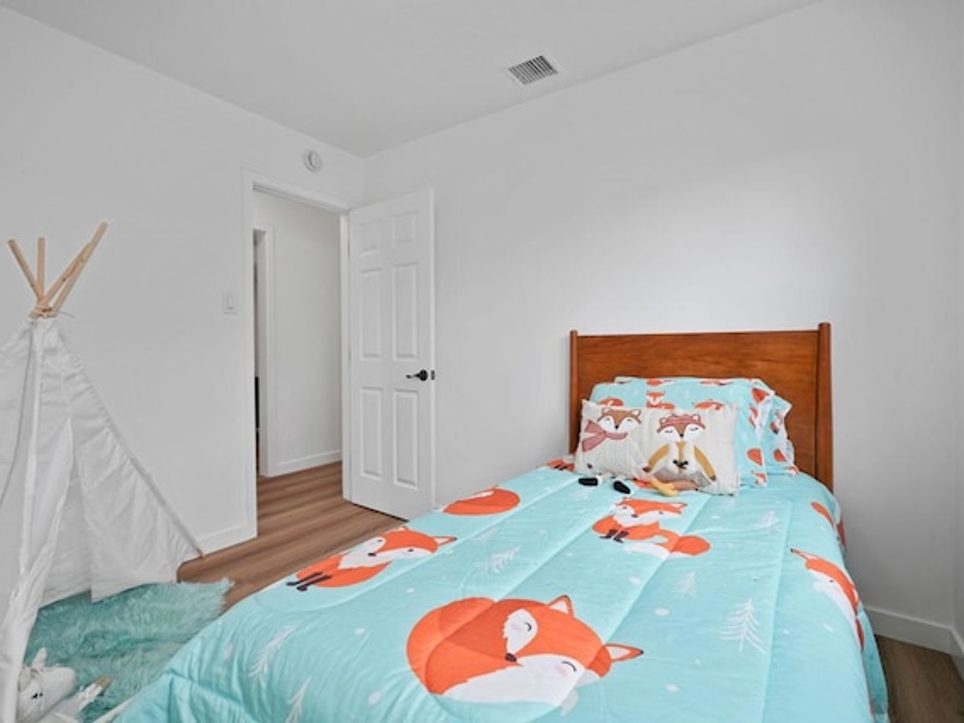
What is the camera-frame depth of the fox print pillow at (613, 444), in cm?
204.9
